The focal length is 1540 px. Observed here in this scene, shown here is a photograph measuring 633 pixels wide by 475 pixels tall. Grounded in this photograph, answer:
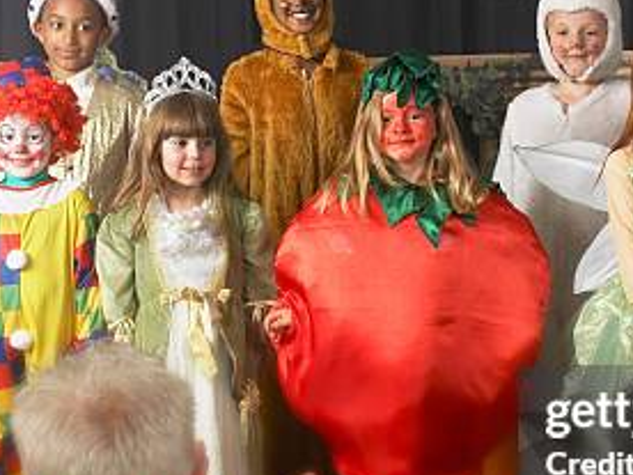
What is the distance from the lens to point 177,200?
141 inches

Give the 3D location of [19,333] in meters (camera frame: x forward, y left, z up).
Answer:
(3.58, 0.68, -0.22)

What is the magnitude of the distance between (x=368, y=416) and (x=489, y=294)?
38 centimetres

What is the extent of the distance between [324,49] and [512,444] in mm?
986

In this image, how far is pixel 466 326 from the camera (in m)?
3.39

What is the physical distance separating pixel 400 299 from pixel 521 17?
682mm

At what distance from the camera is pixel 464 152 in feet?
11.4

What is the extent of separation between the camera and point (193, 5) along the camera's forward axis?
11.6 ft

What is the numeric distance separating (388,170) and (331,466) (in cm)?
68

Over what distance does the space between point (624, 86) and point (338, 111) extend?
25.6 inches

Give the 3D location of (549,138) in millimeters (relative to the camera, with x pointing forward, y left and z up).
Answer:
(3450, -523, 222)

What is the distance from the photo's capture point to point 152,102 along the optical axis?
3.57m

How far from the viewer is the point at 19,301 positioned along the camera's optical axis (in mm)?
3590

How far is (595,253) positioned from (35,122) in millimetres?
1309

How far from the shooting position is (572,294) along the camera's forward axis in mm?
3427

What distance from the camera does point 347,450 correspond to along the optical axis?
3425 mm

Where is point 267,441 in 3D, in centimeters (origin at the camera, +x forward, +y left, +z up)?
(352, 11, -47)

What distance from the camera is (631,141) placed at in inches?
135
